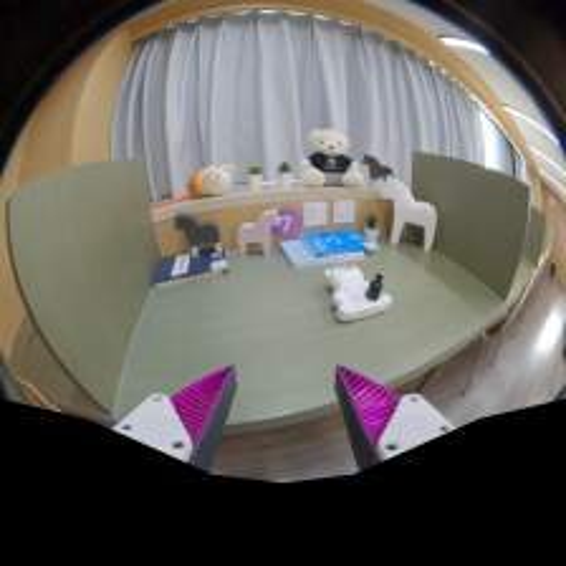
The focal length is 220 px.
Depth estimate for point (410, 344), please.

About 376 millimeters from the camera.

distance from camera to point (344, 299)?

The camera is 451 millimeters from point (344, 299).

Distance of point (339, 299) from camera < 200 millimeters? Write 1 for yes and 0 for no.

0

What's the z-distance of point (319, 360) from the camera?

The camera is 373 millimeters from point (319, 360).

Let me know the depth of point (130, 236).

Around 458 millimeters.

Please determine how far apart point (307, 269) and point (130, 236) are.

It's about 505 millimeters.

